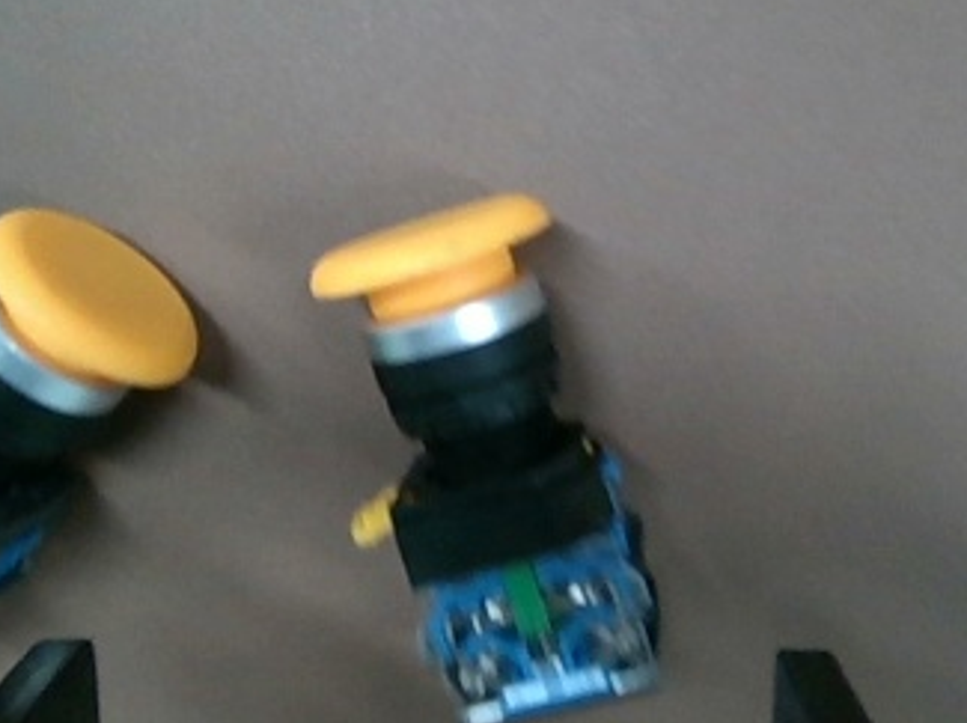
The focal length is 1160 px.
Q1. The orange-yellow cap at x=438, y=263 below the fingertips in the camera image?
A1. no

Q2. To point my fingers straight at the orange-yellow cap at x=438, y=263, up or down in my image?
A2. up

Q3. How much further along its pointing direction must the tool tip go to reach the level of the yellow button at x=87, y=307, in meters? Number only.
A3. 0.018

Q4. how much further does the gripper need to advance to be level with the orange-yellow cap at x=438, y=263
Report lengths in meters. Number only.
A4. 0.013

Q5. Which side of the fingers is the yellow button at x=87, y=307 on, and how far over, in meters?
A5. 0.055 left

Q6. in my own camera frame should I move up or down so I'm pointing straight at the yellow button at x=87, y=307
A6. up

